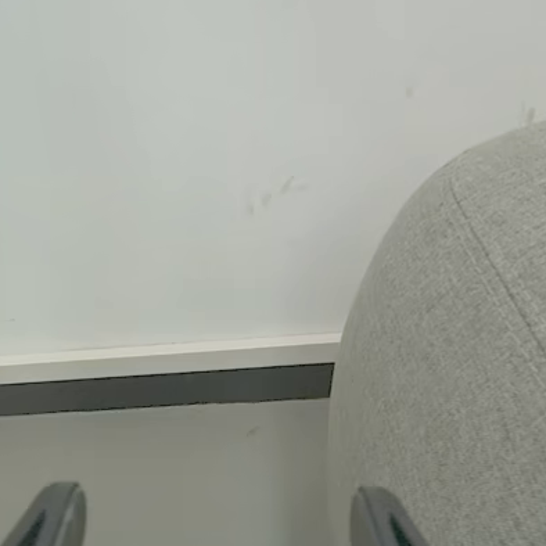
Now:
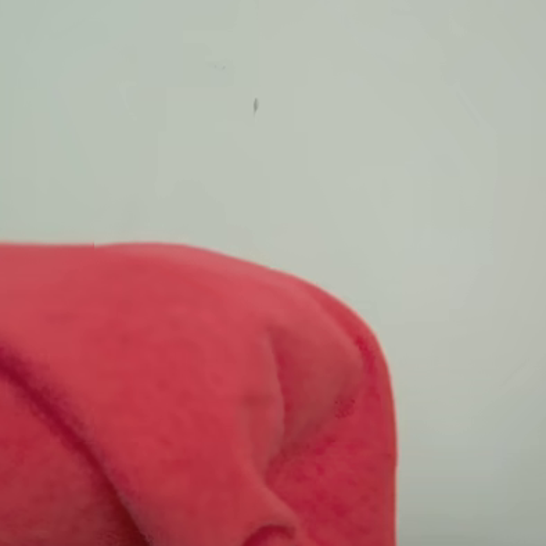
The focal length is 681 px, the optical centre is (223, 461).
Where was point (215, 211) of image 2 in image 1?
out of view
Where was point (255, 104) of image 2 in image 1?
out of view
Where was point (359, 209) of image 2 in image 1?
out of view
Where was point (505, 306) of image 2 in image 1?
out of view
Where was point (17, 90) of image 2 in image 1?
out of view
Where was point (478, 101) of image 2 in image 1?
out of view
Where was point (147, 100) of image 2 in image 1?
out of view
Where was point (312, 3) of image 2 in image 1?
out of view
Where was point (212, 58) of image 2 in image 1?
out of view
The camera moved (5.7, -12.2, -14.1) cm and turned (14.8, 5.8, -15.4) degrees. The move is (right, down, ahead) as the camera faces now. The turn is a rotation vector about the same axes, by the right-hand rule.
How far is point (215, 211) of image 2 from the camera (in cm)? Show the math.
In image 1: out of view, so can't triangulate
Estimated depth ≈ 56.9 cm
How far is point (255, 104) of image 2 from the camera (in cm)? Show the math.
In image 1: out of view, so can't triangulate
Estimated depth ≈ 53.1 cm
